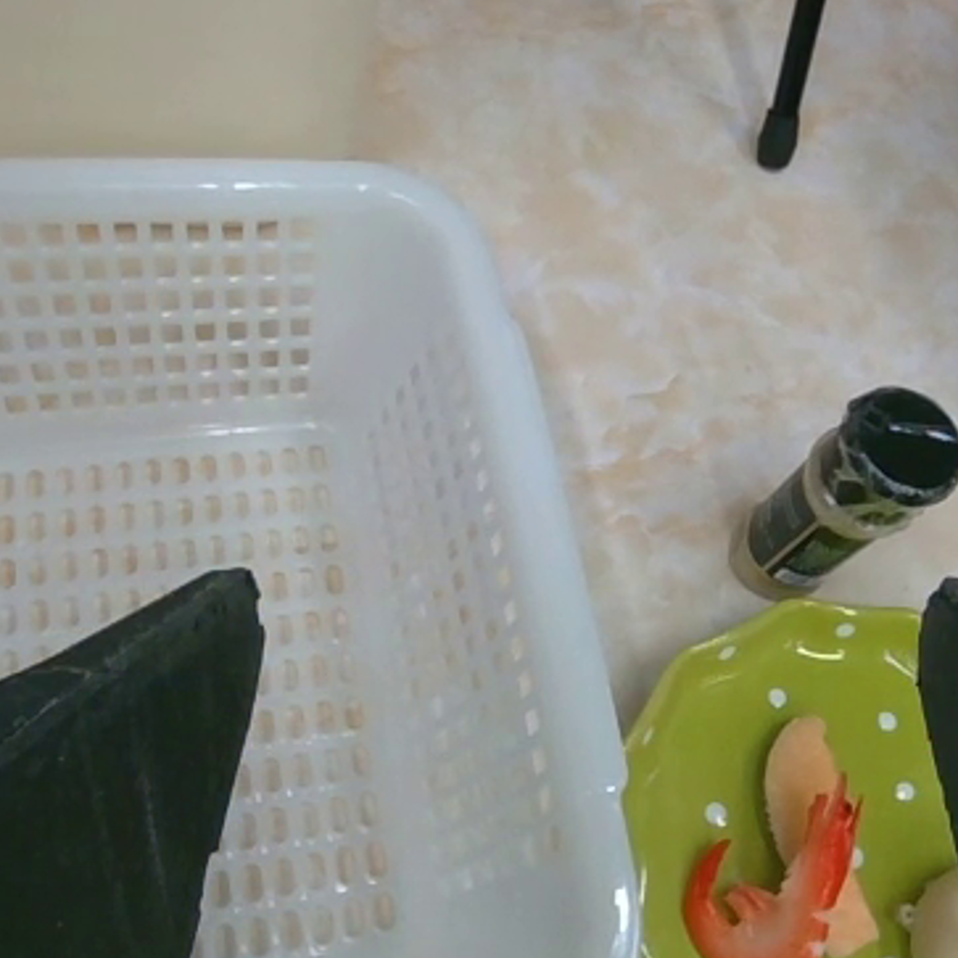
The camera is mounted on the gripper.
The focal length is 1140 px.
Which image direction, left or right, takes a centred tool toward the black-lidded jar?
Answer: right
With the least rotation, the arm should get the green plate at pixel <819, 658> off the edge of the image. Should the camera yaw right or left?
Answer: left
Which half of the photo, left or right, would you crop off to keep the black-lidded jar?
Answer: left
